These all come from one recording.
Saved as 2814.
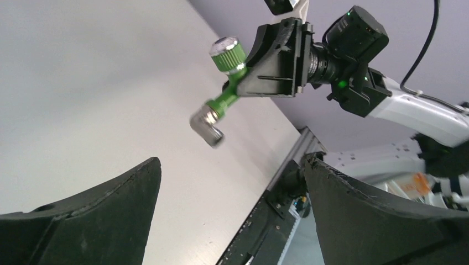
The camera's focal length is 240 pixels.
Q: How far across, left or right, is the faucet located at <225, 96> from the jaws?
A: left by 1.0 centimeters
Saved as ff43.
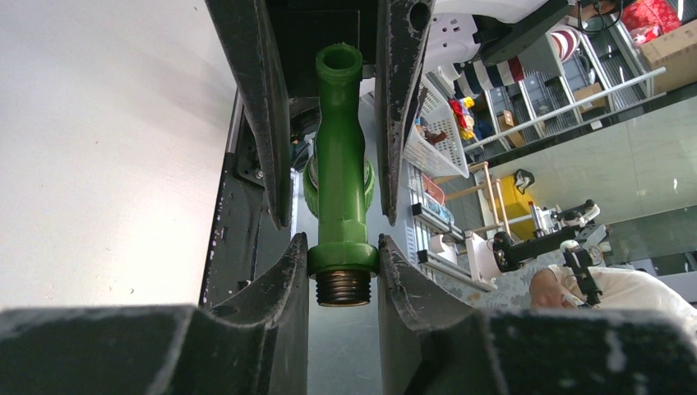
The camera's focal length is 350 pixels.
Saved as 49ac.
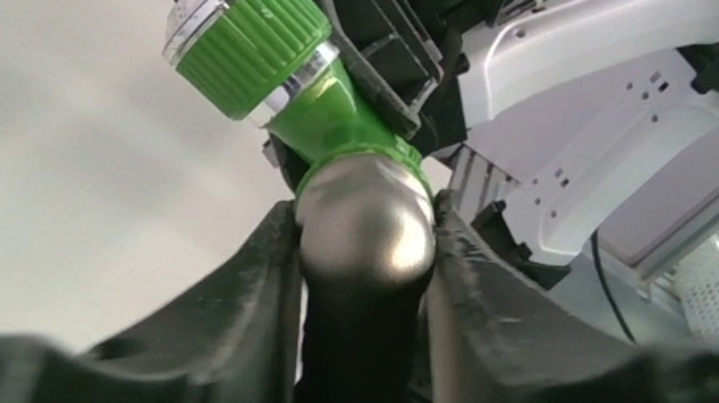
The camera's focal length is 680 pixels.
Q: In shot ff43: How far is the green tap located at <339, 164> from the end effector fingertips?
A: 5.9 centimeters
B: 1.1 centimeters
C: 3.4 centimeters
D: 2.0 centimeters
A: C
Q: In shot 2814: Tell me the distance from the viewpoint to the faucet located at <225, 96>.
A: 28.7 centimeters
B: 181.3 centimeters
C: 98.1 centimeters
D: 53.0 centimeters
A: A
